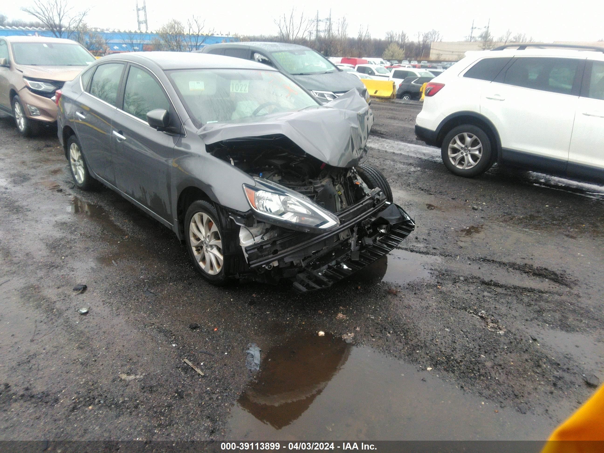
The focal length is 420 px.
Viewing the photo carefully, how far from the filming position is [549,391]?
259cm

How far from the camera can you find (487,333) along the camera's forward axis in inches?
122

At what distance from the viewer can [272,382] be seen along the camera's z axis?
2.63 metres

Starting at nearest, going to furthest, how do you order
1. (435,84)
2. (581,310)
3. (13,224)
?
(581,310), (13,224), (435,84)

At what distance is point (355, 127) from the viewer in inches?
142

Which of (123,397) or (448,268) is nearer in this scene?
(123,397)

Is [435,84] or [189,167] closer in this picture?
[189,167]

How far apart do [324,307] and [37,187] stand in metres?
4.92

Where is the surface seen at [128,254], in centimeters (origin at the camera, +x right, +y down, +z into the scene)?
(-173, 28, 423)

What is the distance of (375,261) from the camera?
3828mm

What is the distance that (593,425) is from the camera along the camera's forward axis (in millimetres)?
837

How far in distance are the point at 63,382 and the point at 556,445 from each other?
265 centimetres

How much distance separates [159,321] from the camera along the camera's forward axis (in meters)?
3.19

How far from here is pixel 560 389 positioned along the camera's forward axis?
8.59ft

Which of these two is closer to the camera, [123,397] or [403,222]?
[123,397]

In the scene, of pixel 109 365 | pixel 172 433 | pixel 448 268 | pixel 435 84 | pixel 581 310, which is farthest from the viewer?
pixel 435 84

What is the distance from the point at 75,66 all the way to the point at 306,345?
9.00 meters

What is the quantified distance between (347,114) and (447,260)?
1.76 meters

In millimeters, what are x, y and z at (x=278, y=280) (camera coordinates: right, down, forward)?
(-181, 413, 3244)

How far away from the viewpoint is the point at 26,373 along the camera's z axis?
266cm

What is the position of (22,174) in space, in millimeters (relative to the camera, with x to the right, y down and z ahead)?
(-4343, -811, 6602)

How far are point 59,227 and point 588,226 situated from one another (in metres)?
6.17

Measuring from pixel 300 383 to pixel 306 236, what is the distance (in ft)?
3.42
